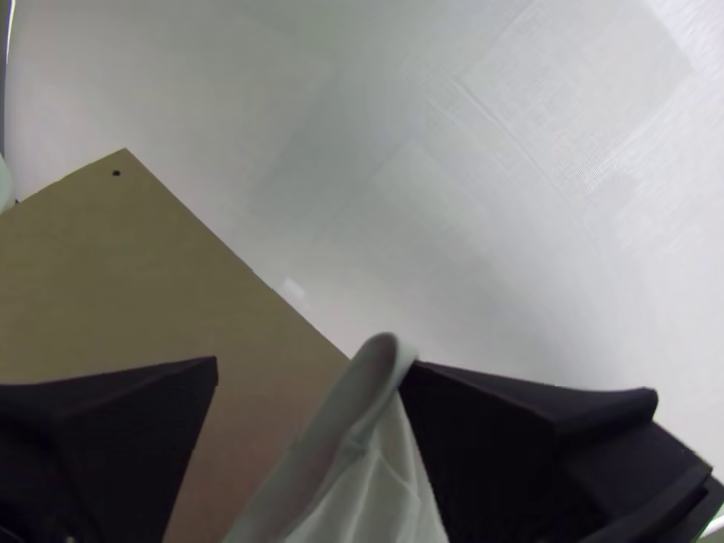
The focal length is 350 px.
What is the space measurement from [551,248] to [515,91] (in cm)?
11.0

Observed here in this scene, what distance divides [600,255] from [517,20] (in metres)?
0.168

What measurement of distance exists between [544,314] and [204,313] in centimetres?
25.8

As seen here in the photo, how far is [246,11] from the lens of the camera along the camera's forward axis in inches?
7.09

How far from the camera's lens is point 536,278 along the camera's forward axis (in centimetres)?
23.9

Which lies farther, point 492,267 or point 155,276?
point 492,267

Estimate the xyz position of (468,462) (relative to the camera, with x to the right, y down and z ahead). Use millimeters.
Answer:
(27, 45, 72)

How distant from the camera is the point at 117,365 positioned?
163 mm

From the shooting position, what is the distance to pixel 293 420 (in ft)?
0.715

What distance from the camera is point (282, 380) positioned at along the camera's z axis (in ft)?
0.753

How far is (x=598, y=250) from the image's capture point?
8.33 inches

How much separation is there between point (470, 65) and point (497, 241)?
120 millimetres

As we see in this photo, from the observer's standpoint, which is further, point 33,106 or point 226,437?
point 33,106

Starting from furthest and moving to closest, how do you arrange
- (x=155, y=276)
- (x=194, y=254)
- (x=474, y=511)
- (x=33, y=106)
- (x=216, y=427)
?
1. (x=33, y=106)
2. (x=194, y=254)
3. (x=155, y=276)
4. (x=216, y=427)
5. (x=474, y=511)

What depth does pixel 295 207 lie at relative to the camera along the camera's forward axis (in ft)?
0.874

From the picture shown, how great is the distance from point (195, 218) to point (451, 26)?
0.234 m

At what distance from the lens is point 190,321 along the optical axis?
0.209 meters

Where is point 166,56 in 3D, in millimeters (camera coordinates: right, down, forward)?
(-153, -181, 212)

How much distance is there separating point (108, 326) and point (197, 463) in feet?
0.332

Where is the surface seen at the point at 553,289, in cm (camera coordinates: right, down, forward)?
(14.9, 1.3, 23.9)

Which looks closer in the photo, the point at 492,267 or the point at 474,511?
the point at 474,511

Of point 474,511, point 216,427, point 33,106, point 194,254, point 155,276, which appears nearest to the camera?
point 474,511

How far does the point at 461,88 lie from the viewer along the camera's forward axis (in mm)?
186
